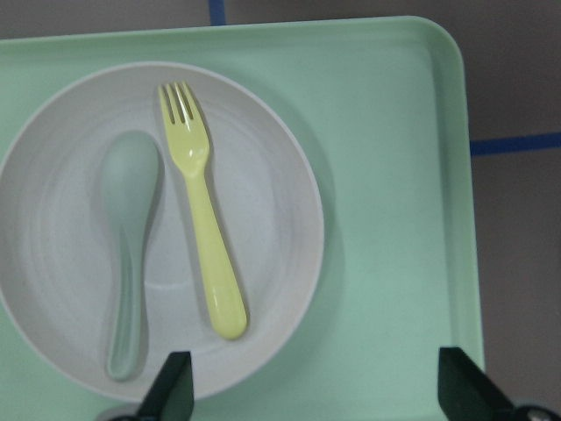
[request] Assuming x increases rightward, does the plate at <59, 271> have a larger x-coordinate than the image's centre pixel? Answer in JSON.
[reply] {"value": "no"}
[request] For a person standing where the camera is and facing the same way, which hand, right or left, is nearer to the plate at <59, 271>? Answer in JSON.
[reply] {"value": "left"}
